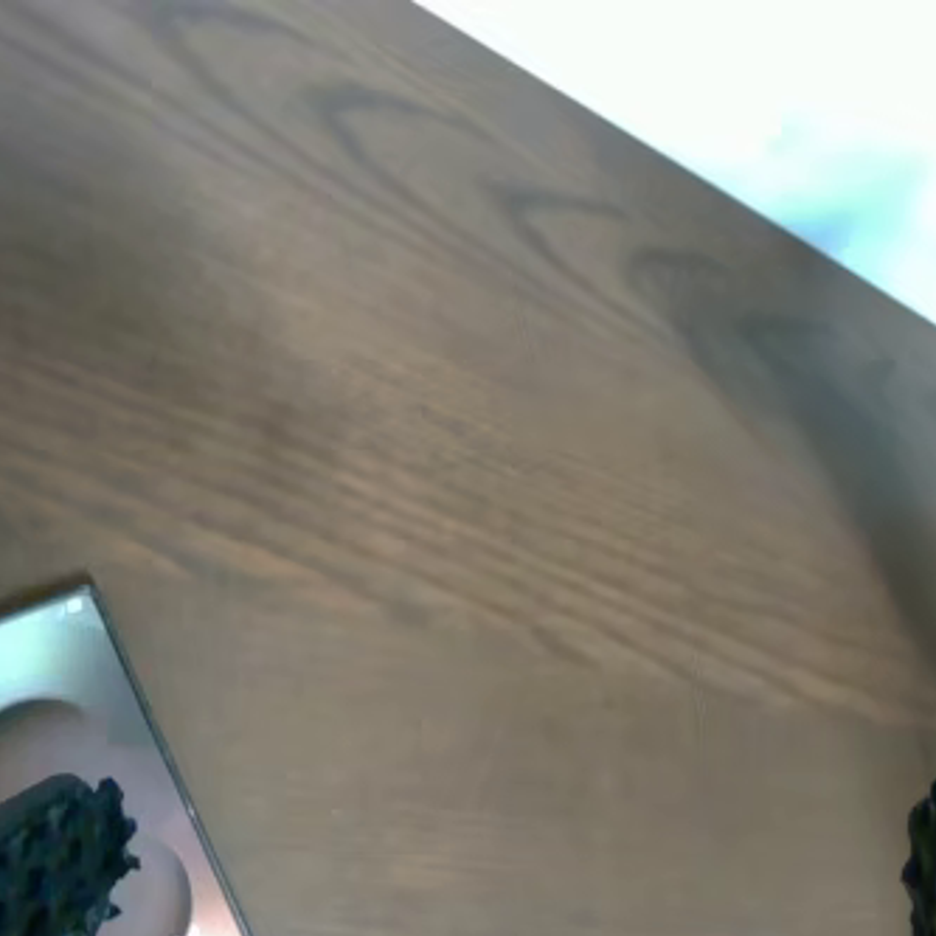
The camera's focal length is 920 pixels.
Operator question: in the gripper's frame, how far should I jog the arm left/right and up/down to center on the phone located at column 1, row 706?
The gripper should go 17.3cm left and 12.2cm down.
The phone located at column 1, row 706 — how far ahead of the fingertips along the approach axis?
Looks like 17.2cm.
